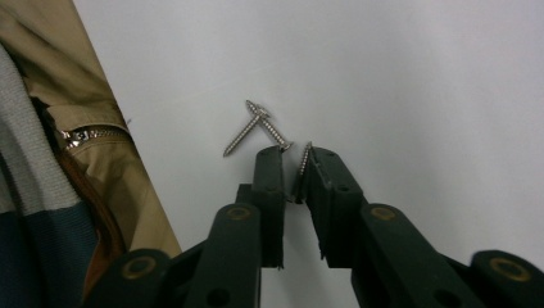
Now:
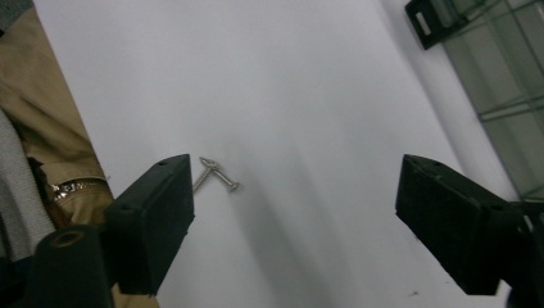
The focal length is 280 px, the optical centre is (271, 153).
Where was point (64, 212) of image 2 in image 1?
[78, 163]
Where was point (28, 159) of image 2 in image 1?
[32, 99]
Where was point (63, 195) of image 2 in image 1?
[75, 144]
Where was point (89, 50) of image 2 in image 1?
out of view
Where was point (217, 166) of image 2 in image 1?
[267, 113]
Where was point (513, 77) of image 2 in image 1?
out of view
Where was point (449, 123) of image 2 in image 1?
out of view
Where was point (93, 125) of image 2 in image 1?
[107, 51]
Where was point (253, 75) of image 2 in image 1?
out of view
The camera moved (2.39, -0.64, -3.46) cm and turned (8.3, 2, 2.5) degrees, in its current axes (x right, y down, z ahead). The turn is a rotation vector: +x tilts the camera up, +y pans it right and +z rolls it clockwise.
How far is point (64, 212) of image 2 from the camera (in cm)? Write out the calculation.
Same point in image 1: (78, 163)
Lens distortion: small
Corrected for the turn = (78, 163) rotated by (-8.3, -2, -2.5) degrees = (61, 214)
Shift in x = 61 - 64 = -3 px, too small to triangulate
Depth ≈ 19.9 cm
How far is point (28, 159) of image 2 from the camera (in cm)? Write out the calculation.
Same point in image 1: (32, 99)
Lens distortion: small
Corrected for the turn = (32, 99) rotated by (-8.3, -2, -2.5) degrees = (17, 150)
Shift in x = 17 - 28 = -11 px
Pixels from centre = 17 - 271 = -254 px
Depth = (focal length · move right - pixels from centre · move ahead) / shift = (280 · 2.39 - (-254) · (-3.46)) / (-11) = (669.2 - 878.84) / (-11) = -209.64 / (-11) = 19.1 cm
